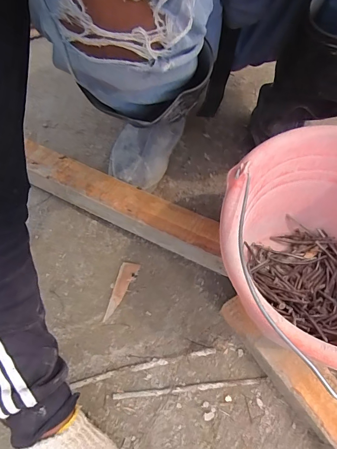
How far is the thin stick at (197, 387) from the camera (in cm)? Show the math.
Edges: (112, 397), (265, 379)
Real size: about 19.8 cm
Apparent size = sqrt((265 - 112)^2 + (397 - 379)^2) = 154 px
Focal length: about 330 px
Distance from the camera = focal length * real size / apparent size = 330 * 19.8 / 154 = 42.4 cm
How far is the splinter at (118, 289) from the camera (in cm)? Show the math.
Edges: (127, 262), (104, 323)
Real size: about 9.5 cm
Apparent size = sqrt((127 - 104)^2 + (323 - 262)^2) = 65 px
Distance from the camera = focal length * real size / apparent size = 330 * 9.5 / 65 = 48.2 cm
